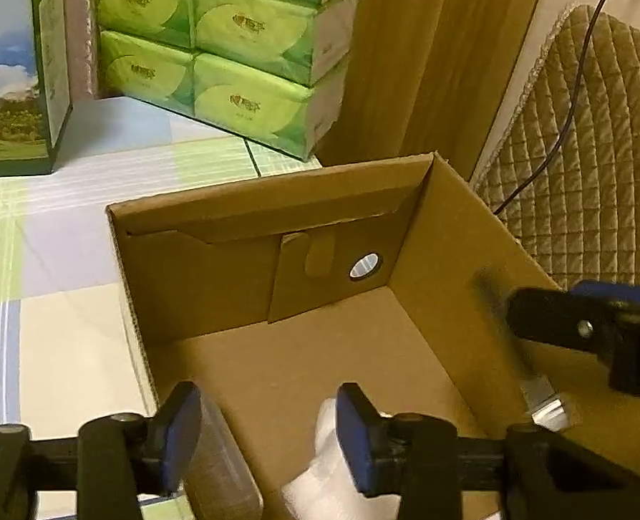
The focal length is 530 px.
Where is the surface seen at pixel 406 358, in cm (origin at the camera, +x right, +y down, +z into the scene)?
(6.4, 7.2, 38.8)

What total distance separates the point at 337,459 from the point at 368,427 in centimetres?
18.4

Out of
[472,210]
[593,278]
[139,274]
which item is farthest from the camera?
[593,278]

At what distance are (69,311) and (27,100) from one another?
19.2 cm

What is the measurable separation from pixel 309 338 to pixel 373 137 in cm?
48.6

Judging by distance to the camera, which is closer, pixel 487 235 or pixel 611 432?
pixel 611 432

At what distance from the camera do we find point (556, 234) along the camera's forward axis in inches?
29.15

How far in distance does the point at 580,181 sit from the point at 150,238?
2.065 ft

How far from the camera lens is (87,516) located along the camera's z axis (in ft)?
0.207

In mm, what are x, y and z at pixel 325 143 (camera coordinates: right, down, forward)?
(9, -167, 759)

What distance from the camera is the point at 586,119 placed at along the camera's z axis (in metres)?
0.668

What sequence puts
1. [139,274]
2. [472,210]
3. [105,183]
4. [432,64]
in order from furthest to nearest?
[432,64] → [105,183] → [472,210] → [139,274]

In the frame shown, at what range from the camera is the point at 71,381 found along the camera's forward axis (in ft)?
1.061

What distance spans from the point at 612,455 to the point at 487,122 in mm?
757

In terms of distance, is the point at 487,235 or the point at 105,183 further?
the point at 105,183

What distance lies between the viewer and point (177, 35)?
0.488m

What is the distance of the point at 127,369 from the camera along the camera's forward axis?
1.115 ft

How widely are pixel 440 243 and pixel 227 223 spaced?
0.492 feet

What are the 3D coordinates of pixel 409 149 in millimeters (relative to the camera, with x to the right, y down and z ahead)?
(147, -180, 858)

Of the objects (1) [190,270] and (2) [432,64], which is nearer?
(1) [190,270]

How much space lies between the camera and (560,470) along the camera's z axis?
0.272 ft

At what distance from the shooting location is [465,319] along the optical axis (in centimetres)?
35.6

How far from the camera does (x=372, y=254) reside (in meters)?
0.396
